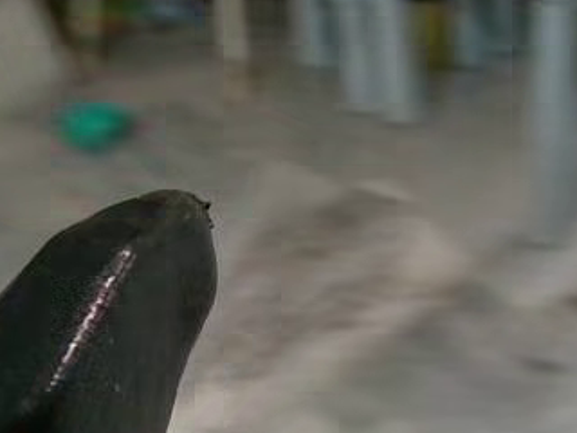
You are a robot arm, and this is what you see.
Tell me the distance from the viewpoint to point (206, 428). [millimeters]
About 1006 millimeters
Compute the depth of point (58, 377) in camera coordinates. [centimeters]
About 6.6 centimeters
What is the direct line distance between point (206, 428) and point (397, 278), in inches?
About 13.5 inches
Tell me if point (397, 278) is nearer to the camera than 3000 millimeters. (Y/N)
Y
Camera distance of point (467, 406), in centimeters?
About 92.7 centimeters
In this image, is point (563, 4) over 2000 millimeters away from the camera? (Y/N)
N
